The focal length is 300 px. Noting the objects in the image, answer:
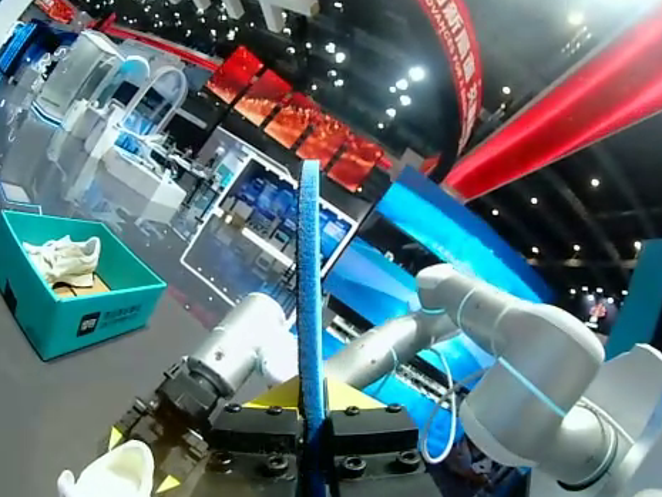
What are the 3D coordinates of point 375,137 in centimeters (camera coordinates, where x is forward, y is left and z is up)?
(587.7, -90.2, 229.1)

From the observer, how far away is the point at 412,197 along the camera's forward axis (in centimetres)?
230.1

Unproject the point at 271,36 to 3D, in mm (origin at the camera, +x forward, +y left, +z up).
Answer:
(4795, 1153, 4209)

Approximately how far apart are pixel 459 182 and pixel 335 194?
7.630 ft

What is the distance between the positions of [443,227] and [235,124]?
16.489ft

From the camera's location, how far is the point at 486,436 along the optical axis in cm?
24.6

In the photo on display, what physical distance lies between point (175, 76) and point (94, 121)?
1.926m

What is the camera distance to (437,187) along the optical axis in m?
2.300

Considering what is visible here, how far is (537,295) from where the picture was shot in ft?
7.503

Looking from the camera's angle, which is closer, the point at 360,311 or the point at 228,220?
the point at 360,311

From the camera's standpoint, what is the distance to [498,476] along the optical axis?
2009 millimetres

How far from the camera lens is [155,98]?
455.9cm

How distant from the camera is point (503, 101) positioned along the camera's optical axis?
3.509 m

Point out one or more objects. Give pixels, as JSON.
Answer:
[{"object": "insole", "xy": [308, 314]}]

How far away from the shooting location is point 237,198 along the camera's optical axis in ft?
18.604

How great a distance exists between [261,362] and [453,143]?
5093mm

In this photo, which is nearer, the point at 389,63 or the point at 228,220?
the point at 389,63

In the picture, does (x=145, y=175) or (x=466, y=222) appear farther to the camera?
(x=145, y=175)
